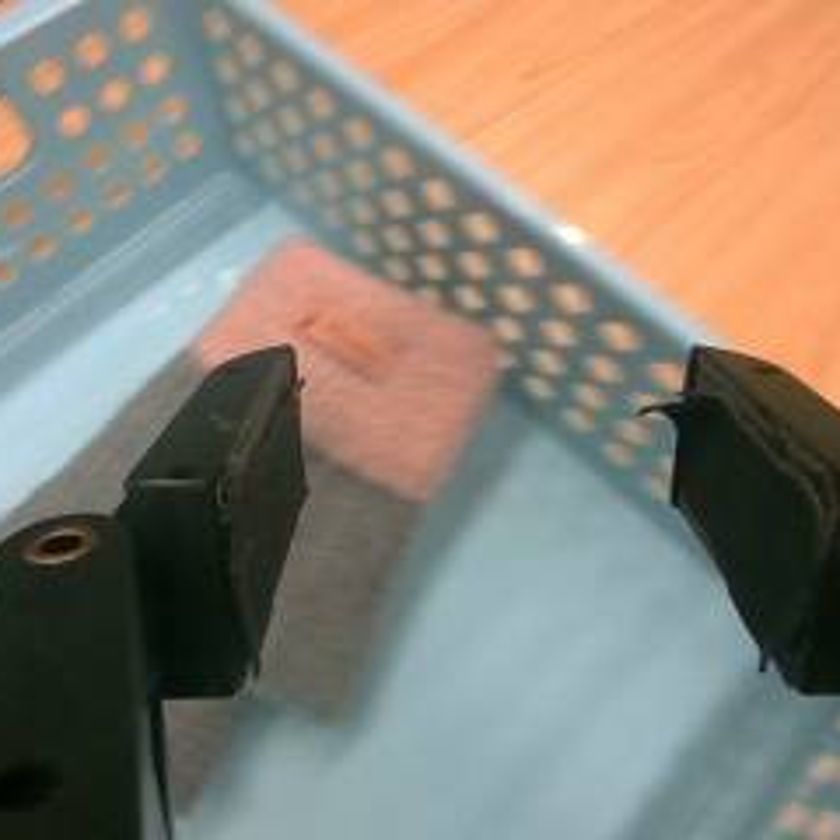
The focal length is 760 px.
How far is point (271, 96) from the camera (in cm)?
22.5
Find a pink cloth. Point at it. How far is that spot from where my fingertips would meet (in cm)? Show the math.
Where the fingertips would meet: at (474, 387), depth ~ 10.8 cm
Pink cloth: at (397, 358), depth ~ 21.3 cm
Forward = object depth - fingertip depth = 21.3 - 10.8 = 10.5 cm
Right of the fingertips ~ -1.7 cm
Down from the fingertips ~ -1.3 cm
Straight-line distance = sqrt(forward**2 + right**2 + down**2) = sqrt(10.5**2 + (-1.7)**2 + (-1.3)**2) = 10.7 cm
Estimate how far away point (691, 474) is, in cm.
10.6
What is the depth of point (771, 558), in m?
0.085
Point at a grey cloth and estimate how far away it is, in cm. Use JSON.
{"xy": [362, 516], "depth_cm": 20.8}
